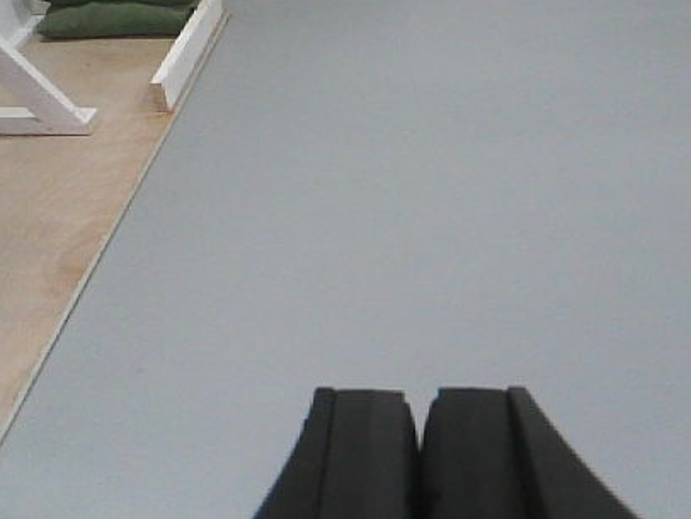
The real-world distance between pixel [411, 41] and the grey floor at [521, 152] is approximately 0.68 m.
The real-world distance between pixel [279, 65] and pixel [608, 296] is approximately 1.22 m.
The real-world distance between pixel [213, 77] and pixel [256, 492] is approximately 1.37 m.
The real-world distance between pixel [79, 334] and pixel [65, 55] is approximately 1.20 m.
